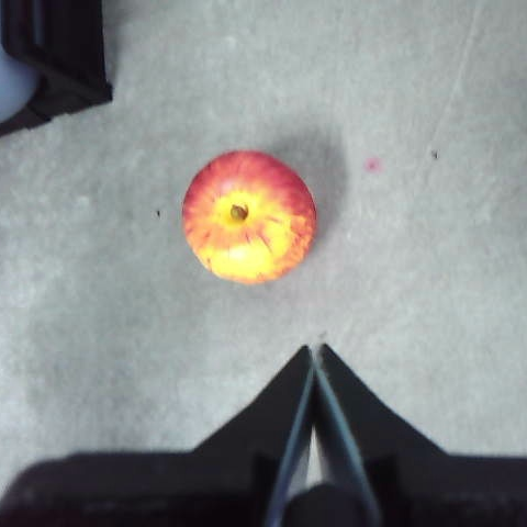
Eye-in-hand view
<question>left or right of the jaws: the rack at pixel (52, 48)</question>
<answer>Left</answer>
<question>Does the TCP fall short of the apple at pixel (248, 216) after 30 centimetres along its heading?</question>
<answer>No</answer>
<question>How deep is the rack at pixel (52, 48) relative to the fingertips, in the gripper's pointing direction?</question>
<answer>26.2 centimetres</answer>
<question>in gripper frame, up/down to the rack at pixel (52, 48)?</question>
<answer>Up: 8.6 centimetres</answer>
